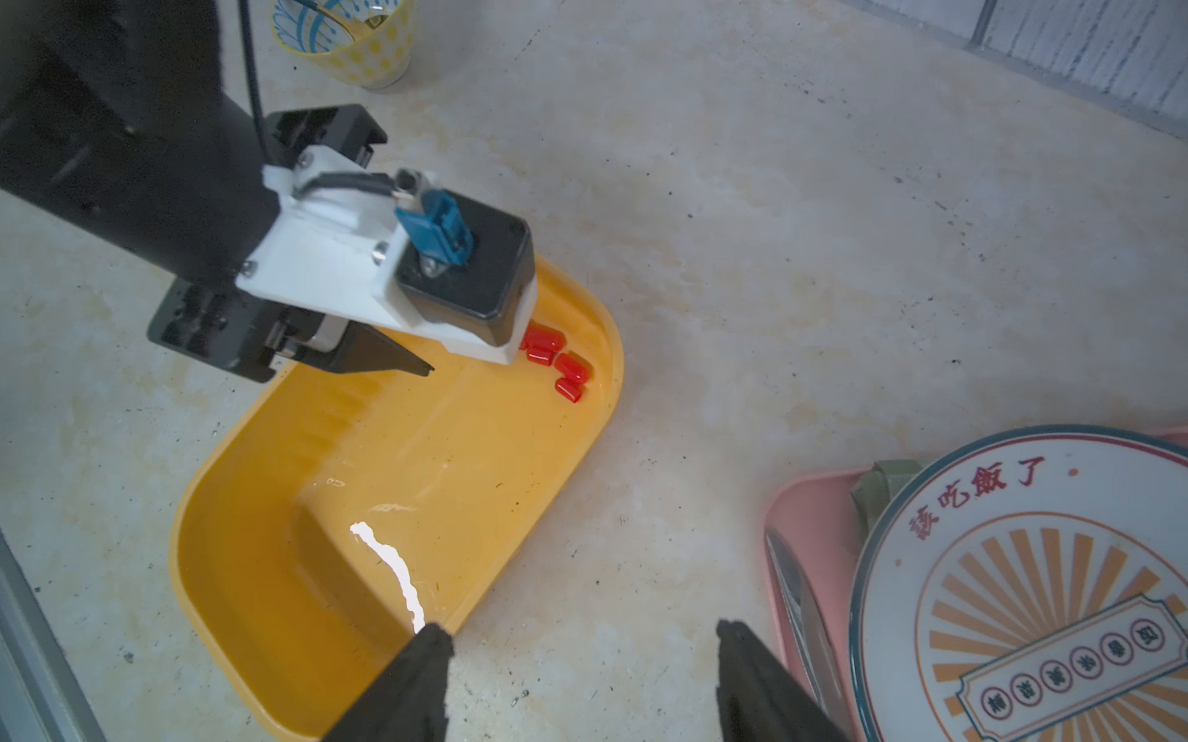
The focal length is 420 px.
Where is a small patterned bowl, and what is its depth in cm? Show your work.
Pixel: (369, 63)
Edges: (281, 44), (413, 44)
Span in the image = 413 - 281 = 132 px
Actual span ≈ 10.0 cm
Distance from the camera = focal length * actual span / span in the image = 420 * 10.0 / 132 = 31.8 cm
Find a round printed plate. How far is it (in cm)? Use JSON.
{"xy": [1021, 604], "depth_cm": 19.8}
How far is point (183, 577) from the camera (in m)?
0.21
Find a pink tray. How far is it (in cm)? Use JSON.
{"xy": [810, 516], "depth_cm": 23.1}
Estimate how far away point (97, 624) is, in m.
0.29
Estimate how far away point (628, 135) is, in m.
0.32
